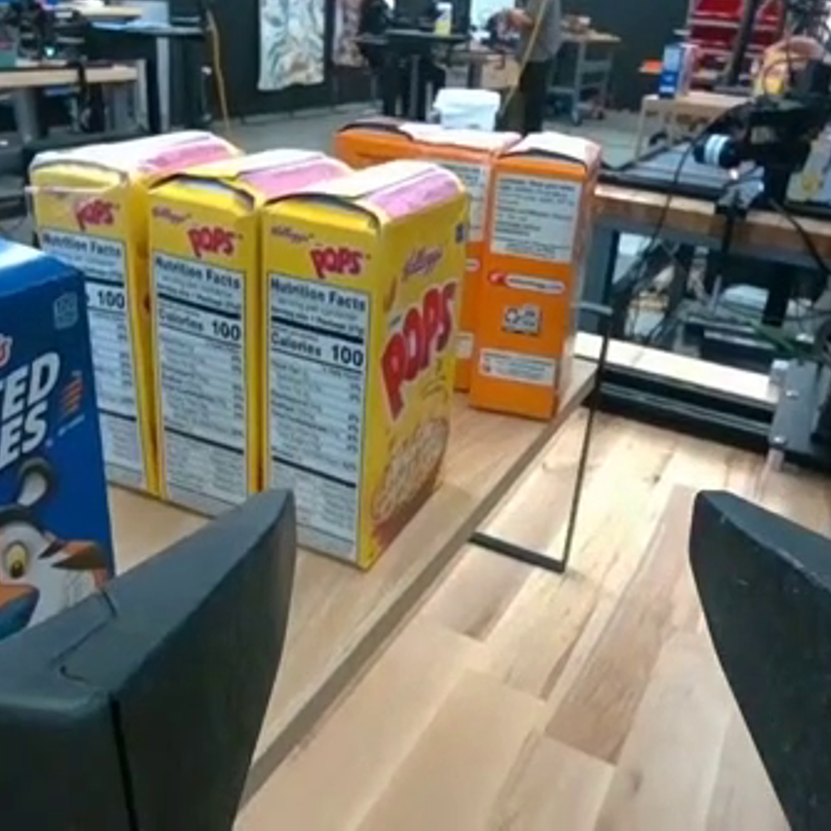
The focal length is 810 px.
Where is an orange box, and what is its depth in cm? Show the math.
Location: (543, 172)
Endpoints: (482, 266), (581, 281)
Apparent size = √((581 - 482)² + (281 - 266)²) = 100 px
Physical size ≈ 4.5 cm
Depth = focal length × physical size / apparent size = 810 × 4.5 / 100 = 36.5 cm
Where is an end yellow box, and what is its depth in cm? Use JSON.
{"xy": [90, 182], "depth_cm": 26.4}
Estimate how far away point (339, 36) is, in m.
5.62
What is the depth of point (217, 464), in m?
0.29
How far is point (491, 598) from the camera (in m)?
0.50
